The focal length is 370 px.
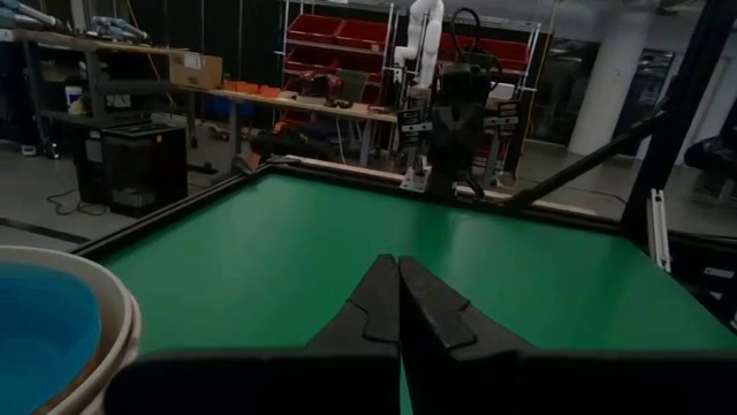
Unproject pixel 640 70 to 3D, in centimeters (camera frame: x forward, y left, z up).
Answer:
(441.6, -322.6, 167.6)

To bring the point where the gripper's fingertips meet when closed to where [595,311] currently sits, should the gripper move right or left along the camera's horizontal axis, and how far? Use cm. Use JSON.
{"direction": "right", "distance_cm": 26.3}

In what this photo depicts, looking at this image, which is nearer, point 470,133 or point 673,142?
point 470,133

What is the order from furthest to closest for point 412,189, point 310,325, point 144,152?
point 144,152, point 412,189, point 310,325

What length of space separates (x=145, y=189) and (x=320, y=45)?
207.6cm

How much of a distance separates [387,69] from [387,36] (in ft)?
1.264

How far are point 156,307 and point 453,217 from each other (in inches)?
19.71

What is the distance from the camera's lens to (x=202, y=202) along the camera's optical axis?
0.594m

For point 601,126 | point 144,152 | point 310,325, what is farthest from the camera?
point 601,126

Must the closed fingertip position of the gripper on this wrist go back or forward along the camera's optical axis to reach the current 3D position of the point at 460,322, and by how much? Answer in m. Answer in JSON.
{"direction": "back", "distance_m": 0.043}

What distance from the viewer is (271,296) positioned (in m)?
0.400

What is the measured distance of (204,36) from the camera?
4.016 m

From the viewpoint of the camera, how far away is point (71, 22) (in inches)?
133.85

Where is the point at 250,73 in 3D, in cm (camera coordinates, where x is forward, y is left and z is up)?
(405.0, 132.0, 150.1)

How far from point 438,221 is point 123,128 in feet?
8.060

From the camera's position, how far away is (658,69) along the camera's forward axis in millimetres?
4385

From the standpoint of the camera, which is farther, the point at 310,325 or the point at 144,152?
the point at 144,152

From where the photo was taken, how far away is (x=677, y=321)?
0.451 metres

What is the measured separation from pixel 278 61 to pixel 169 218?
151.97 inches

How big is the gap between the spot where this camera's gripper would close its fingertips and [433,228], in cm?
53.0

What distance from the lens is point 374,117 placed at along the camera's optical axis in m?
2.647

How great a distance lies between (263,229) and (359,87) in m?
2.501

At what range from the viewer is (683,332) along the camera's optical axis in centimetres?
43.1

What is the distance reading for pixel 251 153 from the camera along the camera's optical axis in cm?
278.6

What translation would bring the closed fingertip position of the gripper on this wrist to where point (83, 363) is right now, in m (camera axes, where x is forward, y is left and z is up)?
(0.061, 0.143, -0.051)

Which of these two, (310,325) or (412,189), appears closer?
(310,325)

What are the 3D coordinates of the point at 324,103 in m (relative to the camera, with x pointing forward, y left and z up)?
(2.768, 0.351, 0.799)
